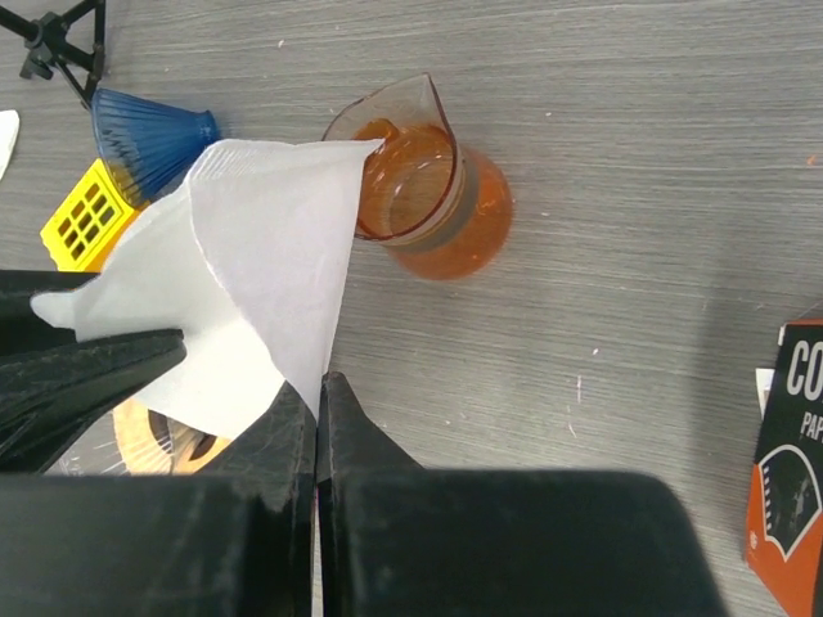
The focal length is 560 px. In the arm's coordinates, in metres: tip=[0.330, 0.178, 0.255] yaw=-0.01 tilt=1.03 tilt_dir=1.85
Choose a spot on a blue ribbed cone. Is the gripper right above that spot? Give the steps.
Blue ribbed cone: pixel (153, 135)
Where the gripper would land: (481, 371)
Gap right in the picture: about -0.232 m
Gap up in the picture: about 0.180 m
Picture right, in the arm's axes = (cos(yaw), sin(yaw)) = (cos(-0.01), sin(-0.01)) = (1.000, -0.010)
Picture up, in the arm's axes = (-sin(yaw), cos(yaw)) = (0.010, 1.000)
Move = gap right * picture right + gap up * picture up = -0.232 * (1.000, -0.010) + 0.180 * (0.010, 1.000) = (-0.230, 0.182) m
New position = tip + move = (0.330, 0.178) + (-0.230, 0.182) = (0.100, 0.360) m
Length of the move = sqrt((-0.230)^2 + 0.182^2) = 0.293 m
Lined up (within 0.02 m)? 0.293 >= 0.02, so no
